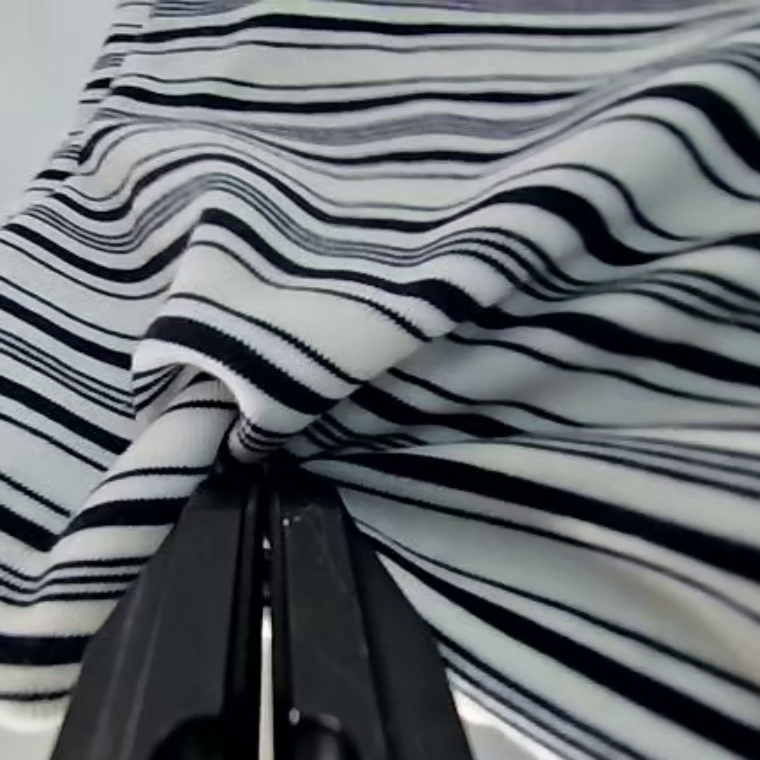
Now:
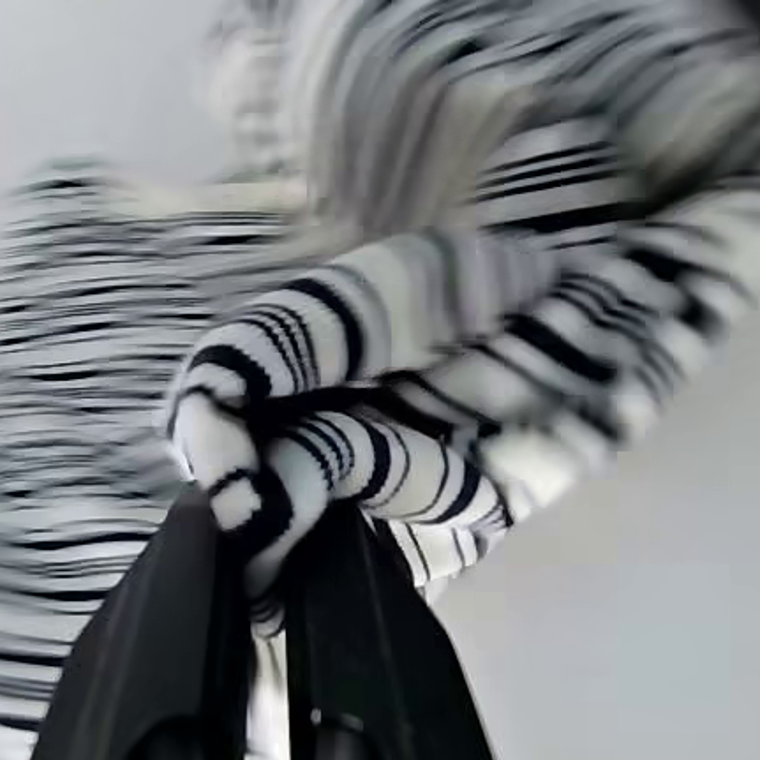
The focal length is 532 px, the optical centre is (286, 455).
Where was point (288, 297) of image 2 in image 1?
moved
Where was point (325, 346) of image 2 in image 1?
moved
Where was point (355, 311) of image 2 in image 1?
moved
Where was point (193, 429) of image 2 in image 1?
moved
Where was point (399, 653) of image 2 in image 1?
on the gripper
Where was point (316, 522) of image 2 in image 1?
moved
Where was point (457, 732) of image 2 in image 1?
on the gripper
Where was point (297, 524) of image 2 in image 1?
moved
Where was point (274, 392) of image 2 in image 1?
moved
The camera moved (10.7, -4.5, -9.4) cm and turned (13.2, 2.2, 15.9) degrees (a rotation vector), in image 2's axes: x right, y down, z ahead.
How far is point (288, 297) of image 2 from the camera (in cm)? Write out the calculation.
In image 1: it moved, so can't triangulate
Estimated depth ≈ 8.1 cm
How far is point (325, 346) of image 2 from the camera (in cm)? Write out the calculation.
In image 1: it moved, so can't triangulate
Estimated depth ≈ 8.1 cm
